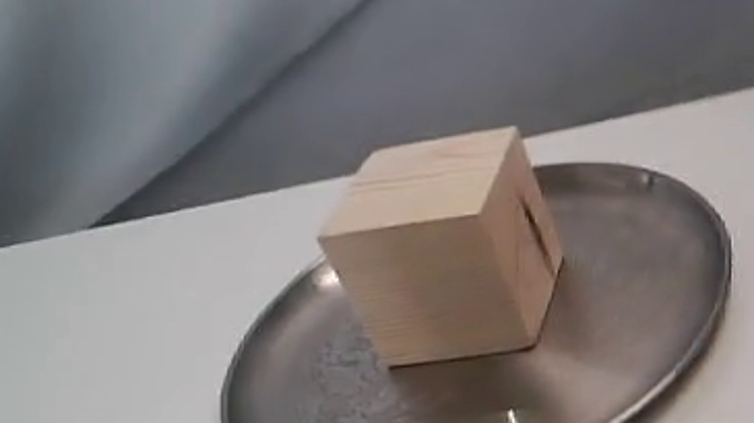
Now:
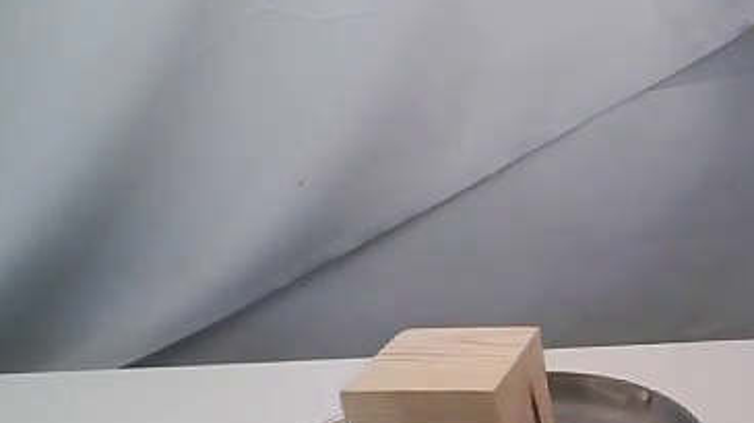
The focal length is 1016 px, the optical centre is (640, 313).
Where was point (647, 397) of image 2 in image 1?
[648, 179]
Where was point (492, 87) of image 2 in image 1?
out of view
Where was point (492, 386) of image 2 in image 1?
[477, 209]
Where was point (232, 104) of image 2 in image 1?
out of view
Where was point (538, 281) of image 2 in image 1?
[517, 49]
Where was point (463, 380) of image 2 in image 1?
[444, 206]
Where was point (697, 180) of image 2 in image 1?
out of view
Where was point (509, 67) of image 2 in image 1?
out of view
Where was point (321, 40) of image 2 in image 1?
out of view
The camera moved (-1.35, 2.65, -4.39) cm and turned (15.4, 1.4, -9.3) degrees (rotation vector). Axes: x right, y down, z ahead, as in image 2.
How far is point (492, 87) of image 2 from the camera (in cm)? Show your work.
Match in image 1: out of view, so can't triangulate
Depth ≈ 89.4 cm
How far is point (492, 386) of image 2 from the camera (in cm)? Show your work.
Match in image 1: (477, 209)
Lens distortion: small
Corrected for the turn = (477, 209) rotated by (-15.4, -1.4, 9.3) degrees = (447, 455)
Shift in y = 455 − 386 = 69 px
Pixels from centre = 455 − 313 = 142 px
Depth = (focal length × move down − pixels from centre × move ahead) / shift = (1016 × 2.65 − 142 × (-4.39)) / 69 = (2692.4 − (-623.38)) / 69 = 3315.78 / 69 = 48.1 cm
